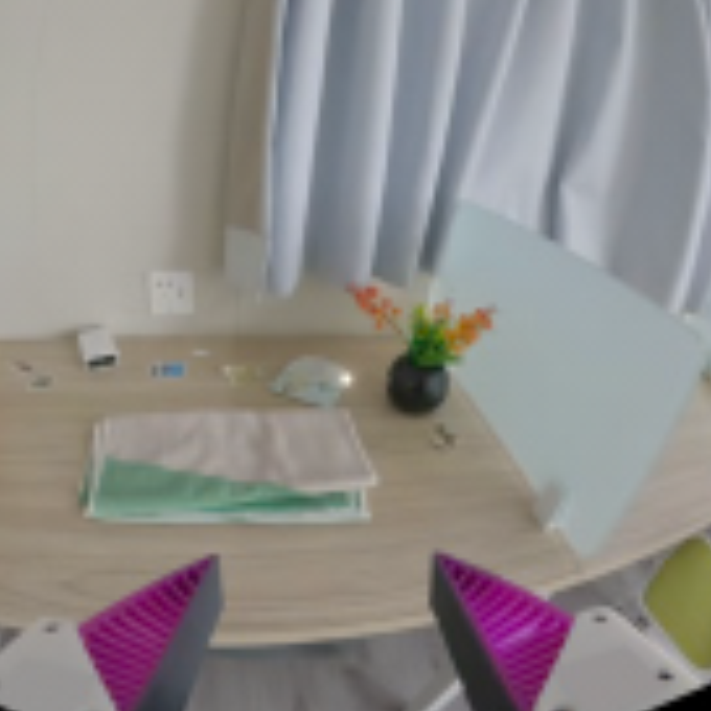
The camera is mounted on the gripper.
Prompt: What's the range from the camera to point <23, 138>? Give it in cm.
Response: Point <23, 138> sits about 58 cm away.

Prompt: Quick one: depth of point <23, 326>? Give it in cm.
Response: The camera is 75 cm from point <23, 326>.

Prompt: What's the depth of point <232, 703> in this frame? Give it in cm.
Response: I'd estimate 91 cm.

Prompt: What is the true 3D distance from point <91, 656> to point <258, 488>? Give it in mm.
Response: I get 460 mm.

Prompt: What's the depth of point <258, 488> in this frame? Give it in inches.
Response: Close to 21 in.

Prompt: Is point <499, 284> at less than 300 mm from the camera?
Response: no

